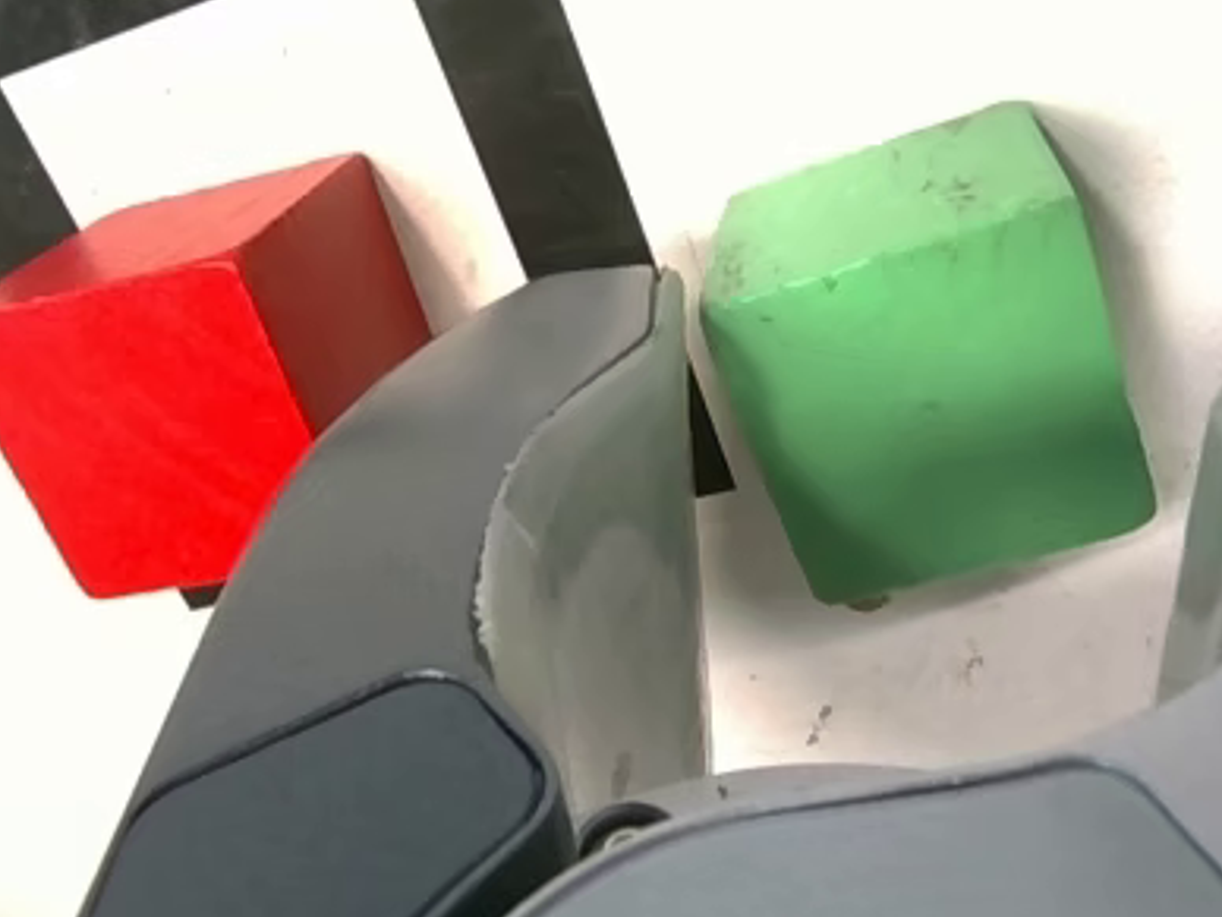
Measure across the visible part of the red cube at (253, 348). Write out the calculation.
Physical span ≈ 5.4 cm
Opposite edges: (19, 480), (400, 266)
Apparent span = √((400 - 19)² + (480 - 266)²) = 437 px
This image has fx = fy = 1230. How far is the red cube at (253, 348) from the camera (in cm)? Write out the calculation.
Depth = focal length × physical span / apparent span = 1230 × 5.4 / 437 = 15.2 cm
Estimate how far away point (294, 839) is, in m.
0.07
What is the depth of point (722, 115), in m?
0.16
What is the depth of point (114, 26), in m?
0.16
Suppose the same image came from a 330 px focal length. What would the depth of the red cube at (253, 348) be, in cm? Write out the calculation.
Depth = focal length × physical span / apparent span = 330 × 5.4 / 437 = 4.1 cm
